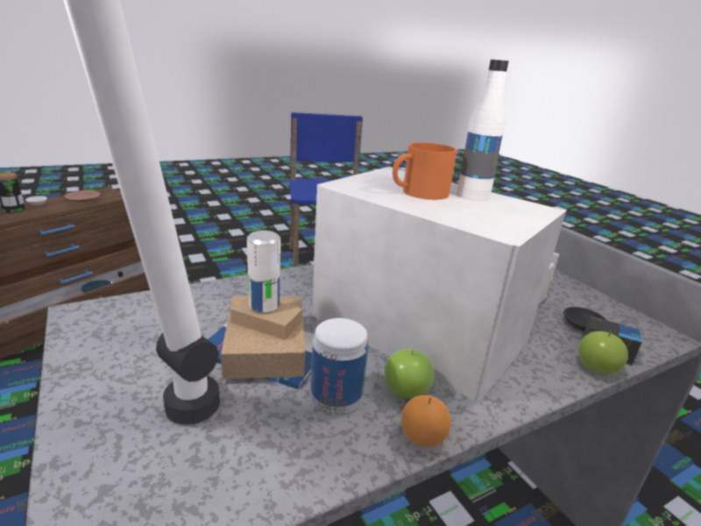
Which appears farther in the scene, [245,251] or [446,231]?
[245,251]

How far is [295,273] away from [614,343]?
2.257 feet

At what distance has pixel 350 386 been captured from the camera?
667 mm

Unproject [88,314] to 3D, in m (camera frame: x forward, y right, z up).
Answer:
(0.887, -0.517, -0.101)

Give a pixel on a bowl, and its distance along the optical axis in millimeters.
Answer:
[580,316], 1006 millimeters

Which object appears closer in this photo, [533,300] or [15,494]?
[533,300]

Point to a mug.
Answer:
[427,170]

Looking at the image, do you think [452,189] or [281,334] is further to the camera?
[452,189]

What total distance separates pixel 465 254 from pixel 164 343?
452 mm

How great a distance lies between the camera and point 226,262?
2.691 m

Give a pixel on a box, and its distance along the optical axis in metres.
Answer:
[262, 350], 0.724 metres

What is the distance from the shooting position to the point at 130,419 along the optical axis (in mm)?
655

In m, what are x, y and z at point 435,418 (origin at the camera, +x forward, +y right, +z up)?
(0.619, 0.116, -0.214)

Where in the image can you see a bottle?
[485, 137]

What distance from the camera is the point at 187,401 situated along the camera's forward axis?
0.648 metres

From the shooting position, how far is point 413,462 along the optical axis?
2.042ft

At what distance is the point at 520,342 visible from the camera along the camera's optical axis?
0.856 m

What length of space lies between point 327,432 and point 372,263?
0.956 ft

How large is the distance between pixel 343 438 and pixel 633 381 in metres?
0.578

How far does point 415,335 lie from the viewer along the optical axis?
0.781 metres

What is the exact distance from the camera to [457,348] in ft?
2.407
